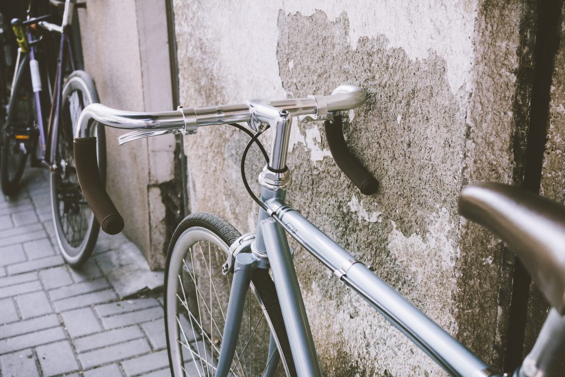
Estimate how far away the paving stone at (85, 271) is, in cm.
360.4
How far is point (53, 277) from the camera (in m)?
3.54
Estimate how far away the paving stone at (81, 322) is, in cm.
305.3
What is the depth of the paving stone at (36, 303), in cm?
321.1
